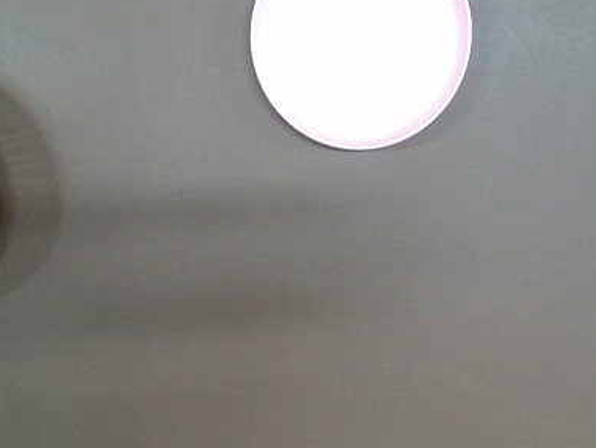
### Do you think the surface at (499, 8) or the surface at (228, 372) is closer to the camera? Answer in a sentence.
Of the surface at (499, 8) and the surface at (228, 372), the one in front from the camera's view is the surface at (499, 8).

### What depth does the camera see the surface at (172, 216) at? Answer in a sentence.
Seen from the camera, the surface at (172, 216) lies at a depth of 611 mm.

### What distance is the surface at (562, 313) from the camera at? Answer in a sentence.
The distance between the lens and the surface at (562, 313) is 592 mm.

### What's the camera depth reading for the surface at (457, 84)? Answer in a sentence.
The surface at (457, 84) is at a depth of 539 mm.

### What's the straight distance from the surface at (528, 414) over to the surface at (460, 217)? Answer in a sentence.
The vector from the surface at (528, 414) to the surface at (460, 217) has a length of 227 mm.

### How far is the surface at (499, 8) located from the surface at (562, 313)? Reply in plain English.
Straight-line distance, the surface at (499, 8) to the surface at (562, 313): 303 mm.

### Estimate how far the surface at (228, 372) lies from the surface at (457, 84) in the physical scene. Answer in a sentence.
Measured point to point, the surface at (457, 84) and the surface at (228, 372) are 372 mm apart.

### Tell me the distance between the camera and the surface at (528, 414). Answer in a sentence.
The surface at (528, 414) appears at a camera distance of 616 mm.

